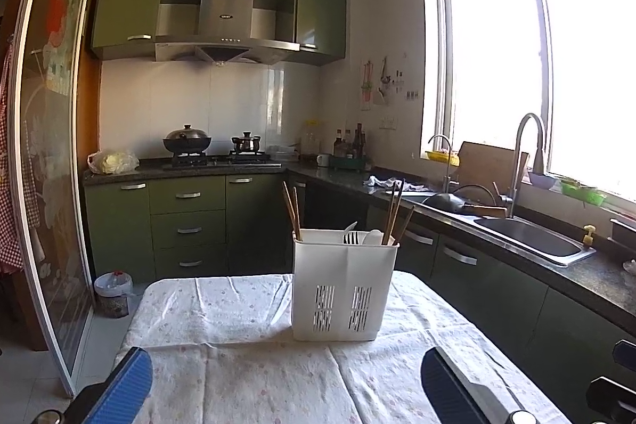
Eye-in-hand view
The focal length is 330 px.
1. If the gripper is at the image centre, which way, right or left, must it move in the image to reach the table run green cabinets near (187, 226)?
left
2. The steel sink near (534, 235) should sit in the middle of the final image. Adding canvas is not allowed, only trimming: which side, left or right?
left
